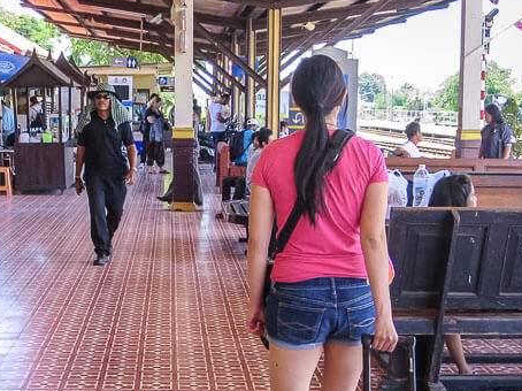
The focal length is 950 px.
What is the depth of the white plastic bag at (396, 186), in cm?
657.0
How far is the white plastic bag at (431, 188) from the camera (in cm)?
697.3
